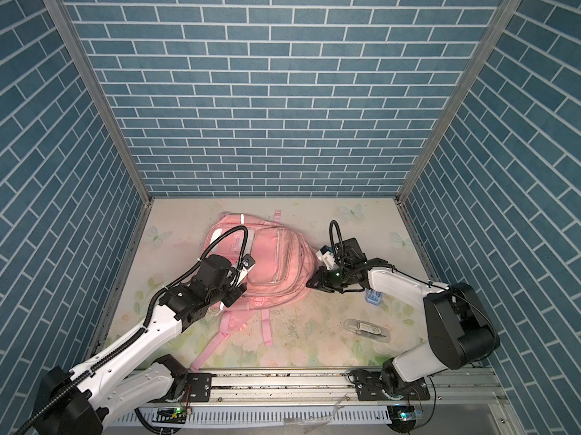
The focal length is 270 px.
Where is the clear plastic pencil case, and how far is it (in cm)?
(379, 333), 83.7 cm
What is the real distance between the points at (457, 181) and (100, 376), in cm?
111.8
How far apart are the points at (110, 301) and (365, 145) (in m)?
1.132
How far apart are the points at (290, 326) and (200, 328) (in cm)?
29.1
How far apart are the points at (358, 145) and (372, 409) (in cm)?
88.6
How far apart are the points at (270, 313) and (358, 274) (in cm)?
34.8
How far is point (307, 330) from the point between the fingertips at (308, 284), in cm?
14.5
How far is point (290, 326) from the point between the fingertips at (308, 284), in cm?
14.6
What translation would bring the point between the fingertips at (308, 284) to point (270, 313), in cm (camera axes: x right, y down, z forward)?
-12.8, 9.4, -0.6
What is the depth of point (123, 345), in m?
0.458
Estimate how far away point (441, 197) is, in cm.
100.7
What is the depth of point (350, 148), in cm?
107.3
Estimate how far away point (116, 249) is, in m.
1.033
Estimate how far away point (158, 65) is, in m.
0.836
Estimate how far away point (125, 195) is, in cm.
109.2
